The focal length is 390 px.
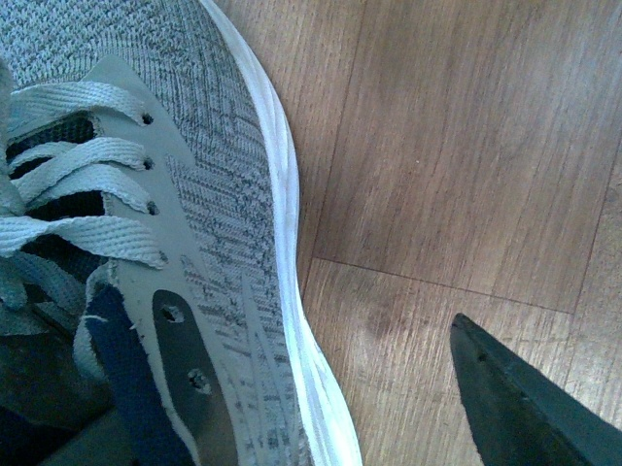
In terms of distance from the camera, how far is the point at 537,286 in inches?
5.71

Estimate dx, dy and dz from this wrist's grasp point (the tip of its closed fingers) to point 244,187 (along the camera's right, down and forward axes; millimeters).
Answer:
(-28, -38, 17)

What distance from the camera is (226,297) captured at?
0.092 meters

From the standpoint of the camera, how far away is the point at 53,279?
0.087m

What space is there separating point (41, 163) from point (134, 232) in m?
0.036

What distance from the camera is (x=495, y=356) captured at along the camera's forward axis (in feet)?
0.264

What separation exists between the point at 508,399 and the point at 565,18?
14.6 cm

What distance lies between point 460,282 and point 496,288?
1.4 centimetres

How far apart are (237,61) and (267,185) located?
0.048 m

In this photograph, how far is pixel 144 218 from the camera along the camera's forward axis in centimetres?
8.2

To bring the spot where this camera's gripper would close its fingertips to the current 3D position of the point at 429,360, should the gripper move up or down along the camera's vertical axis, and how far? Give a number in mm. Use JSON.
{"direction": "down", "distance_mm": 25}

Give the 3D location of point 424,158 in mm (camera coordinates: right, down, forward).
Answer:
(43, -30, 149)

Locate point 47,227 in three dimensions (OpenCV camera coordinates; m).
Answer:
(-0.049, -0.002, 0.072)

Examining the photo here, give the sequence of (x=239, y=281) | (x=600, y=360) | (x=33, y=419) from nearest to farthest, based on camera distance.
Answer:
1. (x=33, y=419)
2. (x=239, y=281)
3. (x=600, y=360)

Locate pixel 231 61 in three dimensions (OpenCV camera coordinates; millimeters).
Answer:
(-28, -62, 135)

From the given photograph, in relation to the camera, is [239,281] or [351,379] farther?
[351,379]

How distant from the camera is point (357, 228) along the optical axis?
0.152 metres

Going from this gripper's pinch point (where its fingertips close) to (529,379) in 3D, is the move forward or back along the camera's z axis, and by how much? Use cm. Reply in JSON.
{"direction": "back", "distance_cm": 2.6}

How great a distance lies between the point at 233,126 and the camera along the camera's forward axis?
125mm

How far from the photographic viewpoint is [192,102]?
117mm

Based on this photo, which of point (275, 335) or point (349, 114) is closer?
point (275, 335)

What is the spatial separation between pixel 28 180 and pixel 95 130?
1.9 cm

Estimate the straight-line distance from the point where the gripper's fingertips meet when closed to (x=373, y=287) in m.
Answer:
0.053

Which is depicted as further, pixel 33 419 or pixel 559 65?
pixel 559 65

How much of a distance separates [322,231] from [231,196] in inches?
2.01

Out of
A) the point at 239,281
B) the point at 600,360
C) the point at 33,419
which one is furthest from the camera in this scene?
the point at 600,360

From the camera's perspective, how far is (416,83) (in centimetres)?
14.9
